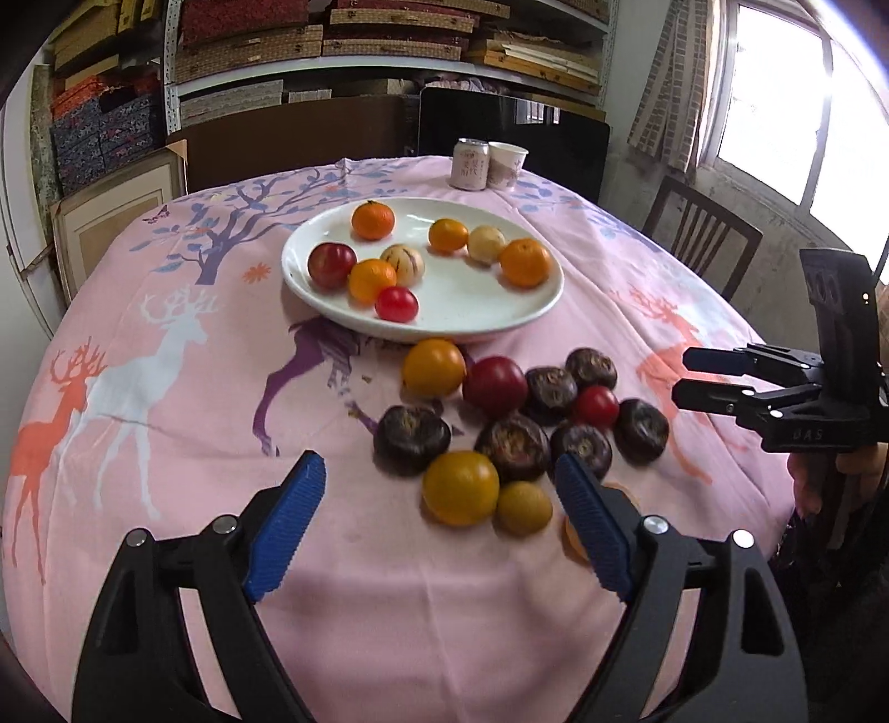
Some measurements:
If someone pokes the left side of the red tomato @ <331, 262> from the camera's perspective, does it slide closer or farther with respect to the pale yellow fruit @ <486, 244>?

Closer

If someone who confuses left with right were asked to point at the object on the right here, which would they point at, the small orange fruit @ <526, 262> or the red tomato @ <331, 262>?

The red tomato

